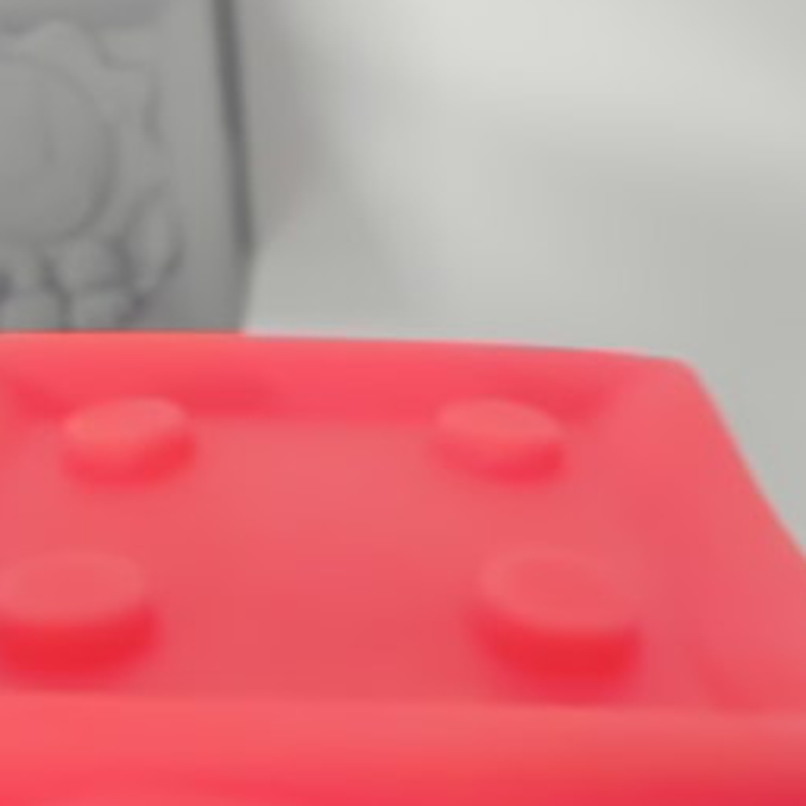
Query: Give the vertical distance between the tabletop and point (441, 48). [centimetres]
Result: Its height is 0.0 centimeters.
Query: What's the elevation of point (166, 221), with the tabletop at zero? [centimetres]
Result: It's 5.1 centimeters up.
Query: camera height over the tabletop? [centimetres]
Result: It's 26.4 centimeters up.
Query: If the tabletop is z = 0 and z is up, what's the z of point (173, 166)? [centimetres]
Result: Its height is 5.1 centimeters.
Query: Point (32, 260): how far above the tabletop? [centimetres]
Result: It's 5.2 centimeters up.
